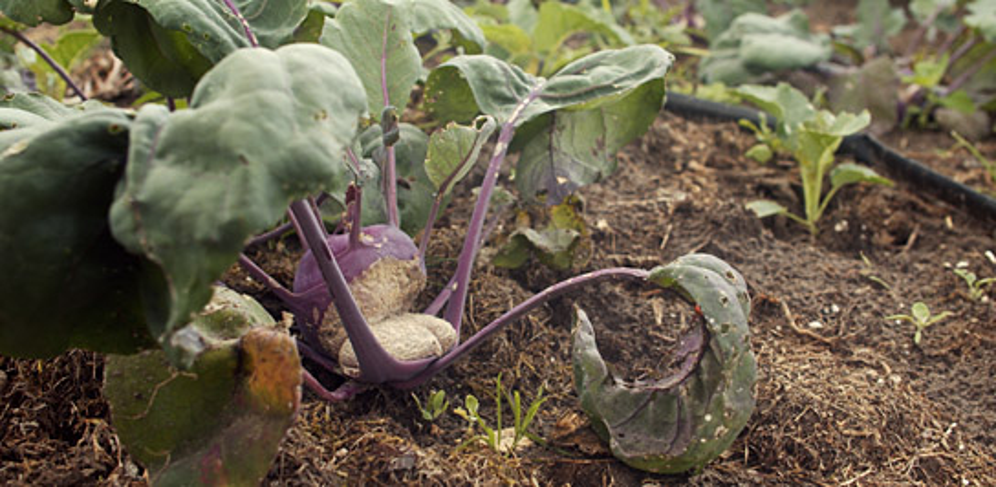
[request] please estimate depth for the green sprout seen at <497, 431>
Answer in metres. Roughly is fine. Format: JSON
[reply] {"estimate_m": 0.58}
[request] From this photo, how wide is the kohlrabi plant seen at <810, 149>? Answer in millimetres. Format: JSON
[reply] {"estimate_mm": 106}
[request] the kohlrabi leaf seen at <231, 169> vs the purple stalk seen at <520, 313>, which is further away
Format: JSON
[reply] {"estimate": "purple stalk"}
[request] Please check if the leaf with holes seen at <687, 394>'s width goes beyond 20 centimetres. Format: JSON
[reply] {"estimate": false}
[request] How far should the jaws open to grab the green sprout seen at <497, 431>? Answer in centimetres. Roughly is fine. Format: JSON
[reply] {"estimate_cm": 4}
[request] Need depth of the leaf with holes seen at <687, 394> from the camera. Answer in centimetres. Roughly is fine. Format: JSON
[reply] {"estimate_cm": 54}
